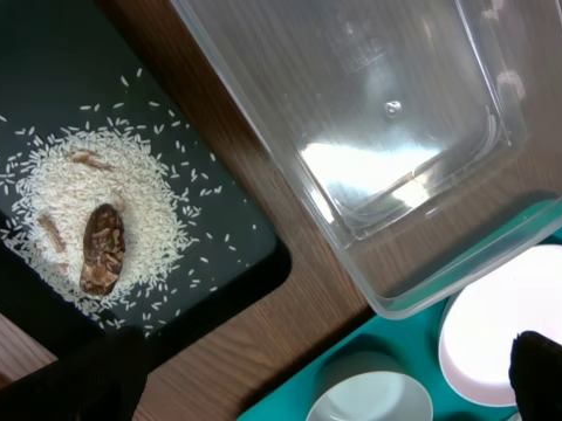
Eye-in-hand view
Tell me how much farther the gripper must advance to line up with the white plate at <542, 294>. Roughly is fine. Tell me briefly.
Something like 24 cm.
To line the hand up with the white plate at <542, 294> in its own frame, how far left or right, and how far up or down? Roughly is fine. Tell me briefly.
You'd move 22 cm to the right and 17 cm down.
